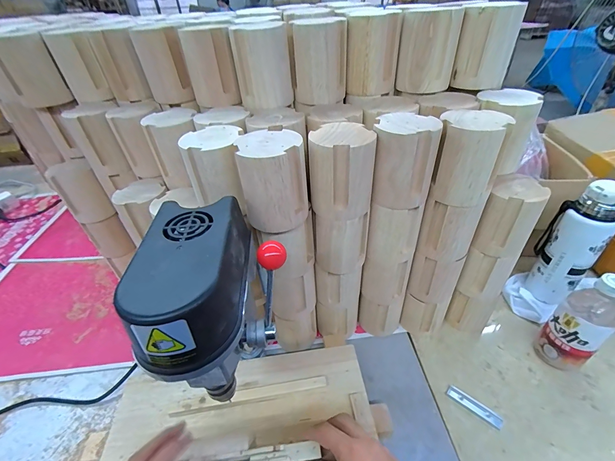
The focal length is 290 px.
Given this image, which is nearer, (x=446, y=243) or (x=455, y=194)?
(x=455, y=194)

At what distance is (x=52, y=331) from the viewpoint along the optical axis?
632mm

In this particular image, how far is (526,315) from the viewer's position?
57.0cm

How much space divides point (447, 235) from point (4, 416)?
0.782 m

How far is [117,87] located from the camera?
1.534 ft

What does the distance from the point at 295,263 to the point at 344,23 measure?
327mm

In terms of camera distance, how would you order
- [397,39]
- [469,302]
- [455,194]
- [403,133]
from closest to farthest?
[403,133]
[455,194]
[397,39]
[469,302]

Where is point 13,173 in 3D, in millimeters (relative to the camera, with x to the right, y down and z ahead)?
(-1339, -258, 1344)

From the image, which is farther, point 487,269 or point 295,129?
point 487,269

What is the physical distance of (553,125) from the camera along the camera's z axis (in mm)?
736

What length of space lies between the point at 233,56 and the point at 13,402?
0.695m

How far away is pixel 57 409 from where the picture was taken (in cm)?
50.6

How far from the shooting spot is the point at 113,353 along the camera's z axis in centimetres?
57.2

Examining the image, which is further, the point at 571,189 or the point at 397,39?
the point at 571,189

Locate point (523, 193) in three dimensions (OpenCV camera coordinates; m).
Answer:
(0.285, -0.049, 0.390)

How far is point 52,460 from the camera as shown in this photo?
44.7 centimetres

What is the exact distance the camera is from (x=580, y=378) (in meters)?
0.484

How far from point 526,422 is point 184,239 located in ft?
1.791

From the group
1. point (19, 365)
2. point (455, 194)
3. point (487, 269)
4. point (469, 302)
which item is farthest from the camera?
point (19, 365)

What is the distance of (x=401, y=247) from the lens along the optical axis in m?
0.425

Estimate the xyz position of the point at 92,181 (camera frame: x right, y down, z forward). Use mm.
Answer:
(-391, -90, 537)

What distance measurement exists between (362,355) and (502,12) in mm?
548

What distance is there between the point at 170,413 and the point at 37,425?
245mm
